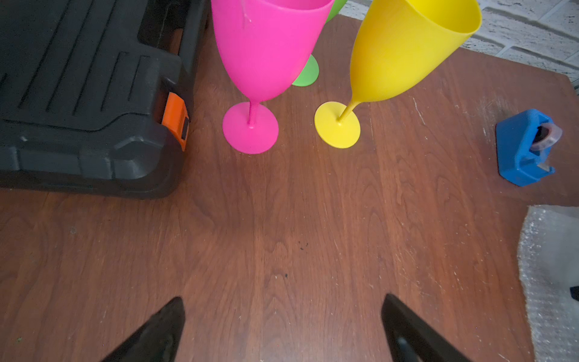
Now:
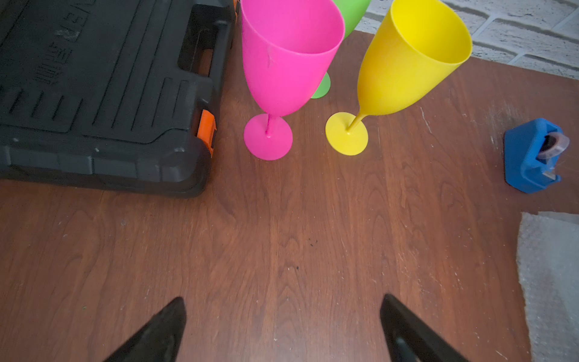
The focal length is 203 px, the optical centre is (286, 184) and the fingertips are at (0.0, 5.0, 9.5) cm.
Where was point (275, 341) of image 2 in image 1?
out of view
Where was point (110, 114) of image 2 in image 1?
[44, 94]
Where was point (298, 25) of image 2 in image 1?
out of view
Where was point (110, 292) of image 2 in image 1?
[54, 318]
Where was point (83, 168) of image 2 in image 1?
[6, 163]
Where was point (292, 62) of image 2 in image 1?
[274, 21]
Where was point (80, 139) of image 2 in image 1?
[2, 125]
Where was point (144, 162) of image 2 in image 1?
[90, 154]
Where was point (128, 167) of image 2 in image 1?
[69, 161]
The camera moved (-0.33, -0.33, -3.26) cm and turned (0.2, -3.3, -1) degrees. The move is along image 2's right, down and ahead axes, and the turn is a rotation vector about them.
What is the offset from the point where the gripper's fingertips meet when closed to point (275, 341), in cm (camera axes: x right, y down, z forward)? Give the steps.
In image 1: out of view, so can't triangulate
Depth ≈ 23.4 cm
Right of the camera ≈ -1.2 cm
Down from the camera ≈ 17.0 cm
From the fingertips = (right, down, depth) - fingertips = (-1.2, 17.0, 23.4) - (0.0, 5.0, 9.5) = (-1.2, 12.0, 13.9) cm
Between the fingers? no
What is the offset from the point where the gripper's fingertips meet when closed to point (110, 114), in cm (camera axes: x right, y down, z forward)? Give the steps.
In image 1: (44, 94)
Lens distortion: small
Corrected for the turn = (44, 94) rotated by (-0.2, 3.3, 1) degrees = (72, 97)
Shift in x = 72 - 110 = -38 px
Pixels from centre = 72 - 286 = -214 px
Depth = (focal length · move right - pixels from centre · move ahead) / shift = (203 · (-0.33) - (-214) · (-3.26)) / (-38) = (-66.99 - 697.64) / (-38) = -764.63 / (-38) = 20.1 cm
Right of the camera ≈ -17.5 cm
Down from the camera ≈ -6.5 cm
From the fingertips = (right, down, depth) - fingertips = (-17.5, -6.5, 20.1) - (0.0, 5.0, 9.5) = (-17.5, -11.5, 10.6) cm
Between the fingers? no
